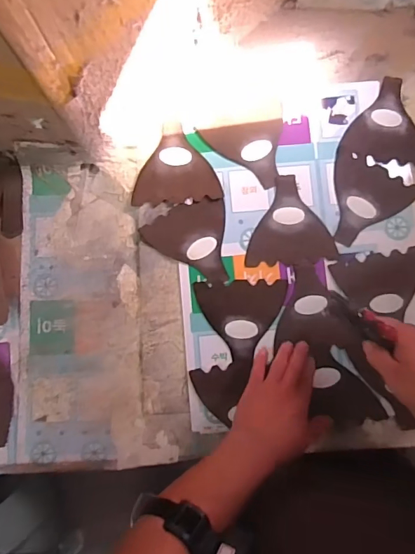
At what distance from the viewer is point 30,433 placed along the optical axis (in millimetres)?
642

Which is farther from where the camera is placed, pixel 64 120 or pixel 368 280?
pixel 368 280

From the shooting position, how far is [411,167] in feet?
2.20

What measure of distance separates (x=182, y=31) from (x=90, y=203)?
28.9cm

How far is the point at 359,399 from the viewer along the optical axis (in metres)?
0.62

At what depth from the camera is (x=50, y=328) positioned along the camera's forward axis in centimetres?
66.5

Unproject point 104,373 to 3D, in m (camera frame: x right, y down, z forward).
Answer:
(-0.159, 0.149, 0.651)

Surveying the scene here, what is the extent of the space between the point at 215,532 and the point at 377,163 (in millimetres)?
566

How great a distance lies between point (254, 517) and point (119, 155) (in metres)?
0.53

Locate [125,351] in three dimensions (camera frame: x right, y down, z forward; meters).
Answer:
(-0.127, 0.116, 0.659)

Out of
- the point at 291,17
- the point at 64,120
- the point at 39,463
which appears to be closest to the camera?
the point at 64,120

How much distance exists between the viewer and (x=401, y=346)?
479 millimetres

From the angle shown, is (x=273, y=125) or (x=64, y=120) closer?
(x=64, y=120)

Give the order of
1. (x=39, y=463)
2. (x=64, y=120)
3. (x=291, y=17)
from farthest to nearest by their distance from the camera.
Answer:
(x=291, y=17) > (x=39, y=463) > (x=64, y=120)

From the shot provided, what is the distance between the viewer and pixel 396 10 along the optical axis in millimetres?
702

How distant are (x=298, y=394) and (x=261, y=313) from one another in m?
0.14

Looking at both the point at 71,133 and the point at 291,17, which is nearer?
the point at 71,133

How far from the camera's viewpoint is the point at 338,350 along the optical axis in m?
0.64

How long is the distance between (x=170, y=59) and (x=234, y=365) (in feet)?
1.52

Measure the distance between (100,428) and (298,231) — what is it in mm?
425

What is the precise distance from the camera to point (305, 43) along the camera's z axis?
0.69m

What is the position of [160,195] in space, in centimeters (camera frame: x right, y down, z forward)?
(-7.5, -12.9, 66.7)

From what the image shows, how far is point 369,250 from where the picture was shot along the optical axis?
65.3cm
